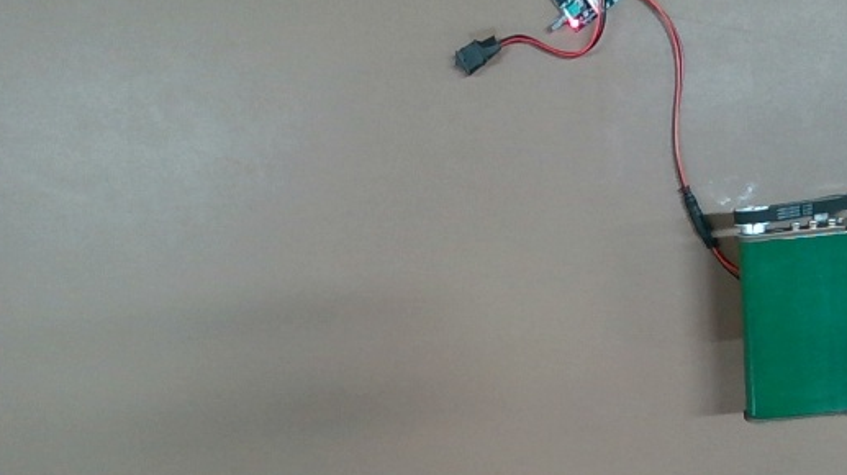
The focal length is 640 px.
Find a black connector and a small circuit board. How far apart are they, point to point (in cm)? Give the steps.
Black connector: at (477, 51), depth ~ 52.7 cm
Small circuit board: at (575, 0), depth ~ 52.0 cm
Offset across the image ~ 9.0 cm
Depth offset = 52.7 - 52.0 = 0.7 cm
Distance = sqrt(offset across the image**2 + depth offset**2) = sqrt(9.0**2 + 0.7**2) = 9.0 cm
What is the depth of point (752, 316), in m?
0.511
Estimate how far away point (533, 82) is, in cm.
54.2
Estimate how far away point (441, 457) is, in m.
0.612
